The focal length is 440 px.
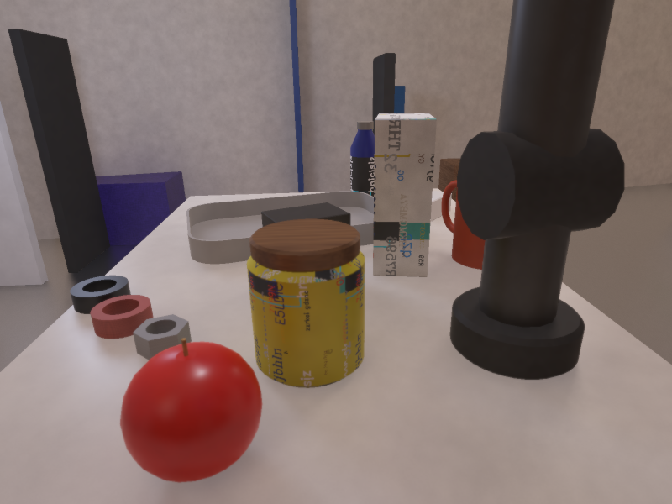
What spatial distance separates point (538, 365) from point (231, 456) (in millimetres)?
223

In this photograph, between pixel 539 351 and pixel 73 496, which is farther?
pixel 539 351

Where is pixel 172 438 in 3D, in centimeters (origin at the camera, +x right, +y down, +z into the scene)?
(-8.0, 9.2, 21.6)

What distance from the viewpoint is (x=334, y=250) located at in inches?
11.52

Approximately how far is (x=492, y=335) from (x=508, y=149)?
0.14 metres

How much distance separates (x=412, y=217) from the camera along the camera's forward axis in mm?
487

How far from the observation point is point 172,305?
45.5 cm

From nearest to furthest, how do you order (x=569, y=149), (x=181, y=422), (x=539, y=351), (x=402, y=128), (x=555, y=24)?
(x=181, y=422) < (x=555, y=24) < (x=569, y=149) < (x=539, y=351) < (x=402, y=128)

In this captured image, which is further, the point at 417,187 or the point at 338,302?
the point at 417,187

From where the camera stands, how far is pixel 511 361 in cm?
32.4

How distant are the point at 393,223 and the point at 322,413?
251 mm

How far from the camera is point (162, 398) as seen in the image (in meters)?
0.22

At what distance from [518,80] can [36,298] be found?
2271mm

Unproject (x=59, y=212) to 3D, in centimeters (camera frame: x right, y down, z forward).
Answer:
(-135.0, -19.5, 214.6)

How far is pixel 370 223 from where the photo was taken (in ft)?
2.00

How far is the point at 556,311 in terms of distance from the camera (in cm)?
34.6

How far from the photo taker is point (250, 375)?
0.25 meters
